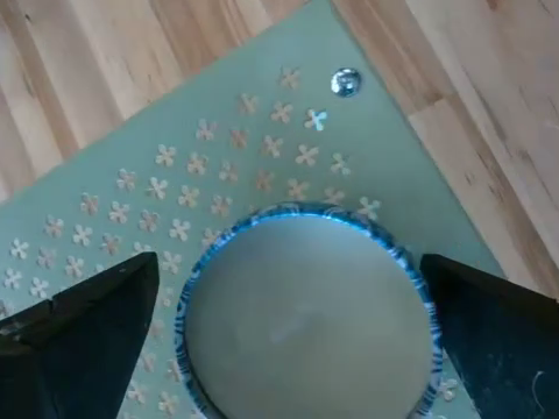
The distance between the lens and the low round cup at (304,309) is 11.0cm.
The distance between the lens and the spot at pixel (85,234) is 12.4cm.
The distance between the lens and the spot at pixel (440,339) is 9.8cm.
